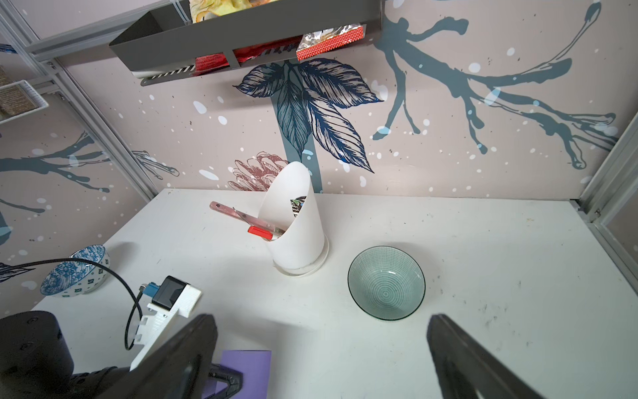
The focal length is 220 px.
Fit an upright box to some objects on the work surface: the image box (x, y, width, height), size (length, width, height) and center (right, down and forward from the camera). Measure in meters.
1. green ceramic bowl: [348, 246, 77, 75]; [0.110, 0.096, 0.053]; [0.108, 0.133, 0.365] m

